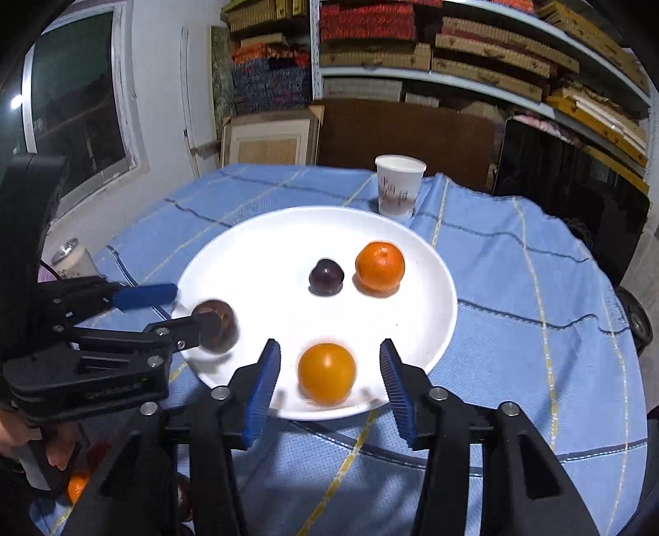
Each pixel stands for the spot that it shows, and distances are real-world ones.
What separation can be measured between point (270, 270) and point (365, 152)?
105.4 cm

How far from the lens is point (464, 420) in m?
0.06

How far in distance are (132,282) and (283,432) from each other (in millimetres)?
283

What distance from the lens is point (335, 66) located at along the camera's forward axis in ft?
2.96

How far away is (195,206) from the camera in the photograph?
0.41 metres

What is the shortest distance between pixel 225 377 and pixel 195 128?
153.9cm

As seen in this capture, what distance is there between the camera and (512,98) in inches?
26.56

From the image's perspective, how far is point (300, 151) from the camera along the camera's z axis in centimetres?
115.5

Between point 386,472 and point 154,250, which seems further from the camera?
point 154,250

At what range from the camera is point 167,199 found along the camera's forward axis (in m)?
0.44

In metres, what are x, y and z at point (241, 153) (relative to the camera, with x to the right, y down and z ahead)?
(-0.511, -0.733, 1.265)

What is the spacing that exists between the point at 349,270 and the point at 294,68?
1.39 metres

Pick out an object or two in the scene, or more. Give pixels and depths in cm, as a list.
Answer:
- orange fruit (327, 373): 14.1 cm
- brown fruit (227, 323): 17.7 cm

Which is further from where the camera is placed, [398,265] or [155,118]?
[155,118]

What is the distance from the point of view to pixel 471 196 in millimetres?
424

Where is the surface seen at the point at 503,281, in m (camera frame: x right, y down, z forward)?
(0.208, 0.001, 0.256)

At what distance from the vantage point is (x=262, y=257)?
281 mm
